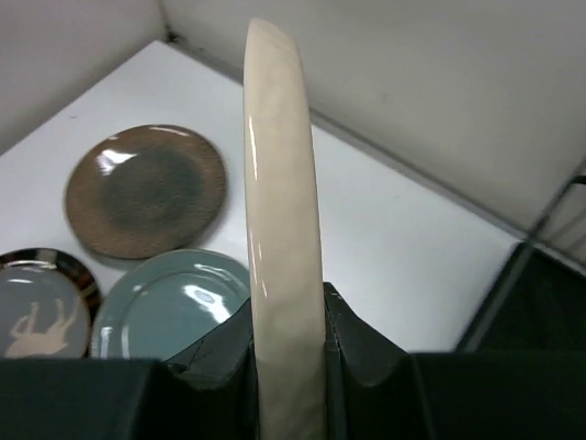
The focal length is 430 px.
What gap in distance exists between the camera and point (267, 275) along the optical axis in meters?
0.082

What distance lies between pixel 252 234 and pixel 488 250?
60.7 centimetres

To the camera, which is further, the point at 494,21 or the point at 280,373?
the point at 494,21

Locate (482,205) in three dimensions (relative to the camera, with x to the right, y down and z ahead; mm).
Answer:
(287, -21, 652)

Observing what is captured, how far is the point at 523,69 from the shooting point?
47.1 cm

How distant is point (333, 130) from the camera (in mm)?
732

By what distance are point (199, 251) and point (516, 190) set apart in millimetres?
443

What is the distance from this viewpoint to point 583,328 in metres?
0.526

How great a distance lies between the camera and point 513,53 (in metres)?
0.466

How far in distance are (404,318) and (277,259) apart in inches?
20.54

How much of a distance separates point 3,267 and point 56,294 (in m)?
0.090

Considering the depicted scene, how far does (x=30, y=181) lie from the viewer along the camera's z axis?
2.228 feet

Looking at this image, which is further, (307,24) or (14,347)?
(307,24)

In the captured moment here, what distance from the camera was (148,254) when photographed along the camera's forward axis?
0.595m

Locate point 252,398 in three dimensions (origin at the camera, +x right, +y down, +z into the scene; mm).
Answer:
(-7, 33, 79)

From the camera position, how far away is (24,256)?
59.0cm

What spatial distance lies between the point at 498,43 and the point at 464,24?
4.3cm

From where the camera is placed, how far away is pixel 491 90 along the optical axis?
1.688ft

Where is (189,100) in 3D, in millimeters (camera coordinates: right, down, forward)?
(-183, -211, 767)

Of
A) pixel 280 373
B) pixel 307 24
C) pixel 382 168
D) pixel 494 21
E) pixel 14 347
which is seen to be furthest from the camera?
pixel 382 168

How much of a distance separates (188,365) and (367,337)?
0.038 metres

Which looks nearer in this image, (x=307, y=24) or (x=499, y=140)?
(x=499, y=140)

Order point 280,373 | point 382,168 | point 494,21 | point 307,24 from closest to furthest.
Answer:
point 280,373 → point 494,21 → point 307,24 → point 382,168
